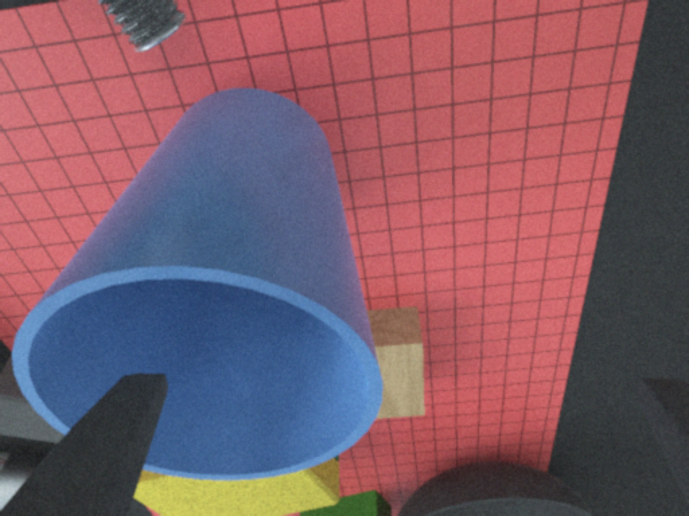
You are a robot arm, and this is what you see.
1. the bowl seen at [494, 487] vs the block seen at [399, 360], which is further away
the bowl
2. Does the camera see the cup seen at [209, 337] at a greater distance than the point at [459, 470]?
no
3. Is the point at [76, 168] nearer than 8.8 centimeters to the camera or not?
no
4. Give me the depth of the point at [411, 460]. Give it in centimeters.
~33.2 centimeters
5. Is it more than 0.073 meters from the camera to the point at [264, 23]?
yes
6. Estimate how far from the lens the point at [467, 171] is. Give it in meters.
~0.195 meters
